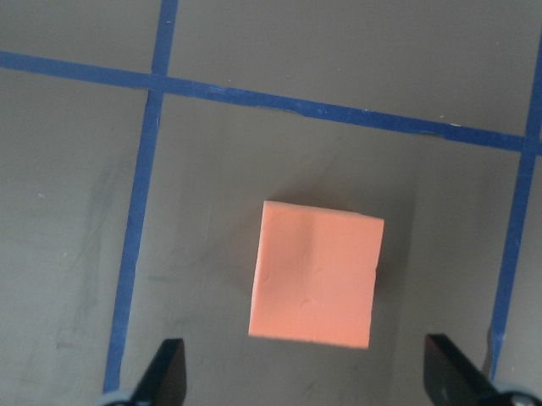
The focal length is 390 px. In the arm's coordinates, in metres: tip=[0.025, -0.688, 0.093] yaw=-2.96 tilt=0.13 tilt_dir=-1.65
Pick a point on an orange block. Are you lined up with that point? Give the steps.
Orange block: at (315, 275)
Spot straight below the gripper: (296, 327)
Gap right in the picture ≈ 0.009 m
Gap up in the picture ≈ 0.025 m
Picture right, in the arm's axes = (cos(yaw), sin(yaw)) = (cos(-2.96), sin(-2.96)) = (-0.984, -0.181)
Picture up, in the arm's axes = (-sin(yaw), cos(yaw)) = (0.181, -0.984)
Move = gap right × picture right + gap up × picture up = 0.009 × (-0.984, -0.181) + 0.025 × (0.181, -0.984) = (-0.004, -0.026) m
Target = tip + move = (0.025, -0.688) + (-0.004, -0.026) = (0.021, -0.714) m
Length of the move = √((-0.004)² + (-0.026)²) = 0.026 m
Lined up (within 0.02 m)? 0.026 ≥ 0.02, so no
